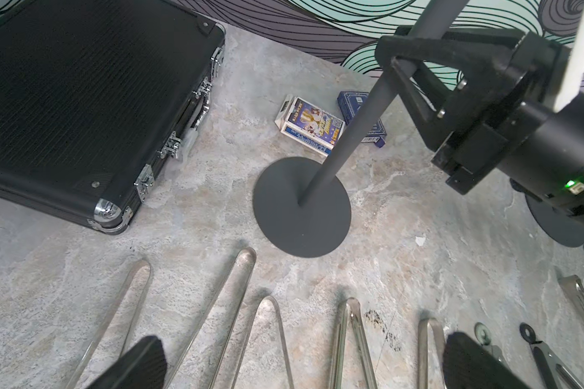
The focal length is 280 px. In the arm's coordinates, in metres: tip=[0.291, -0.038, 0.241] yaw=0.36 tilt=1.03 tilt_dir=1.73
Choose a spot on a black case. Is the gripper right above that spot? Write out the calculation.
Black case: pixel (51, 116)
Where the gripper would land: (231, 353)
Error right in the picture: about -0.213 m
Error up in the picture: about 0.199 m
Picture right, in the arm's axes = (cos(yaw), sin(yaw)) = (cos(0.36), sin(0.36)) = (0.936, 0.352)
Picture up, in the arm's axes = (-sin(yaw), cos(yaw)) = (-0.352, 0.936)
Move = error right * picture right + error up * picture up = -0.213 * (0.936, 0.352) + 0.199 * (-0.352, 0.936) = (-0.269, 0.111) m
New position = tip + move = (0.291, -0.038) + (-0.269, 0.111) = (0.022, 0.073) m
Length of the move = sqrt((-0.269)^2 + 0.111^2) = 0.291 m
Lined up (within 0.02 m)? 0.291 >= 0.02, so no
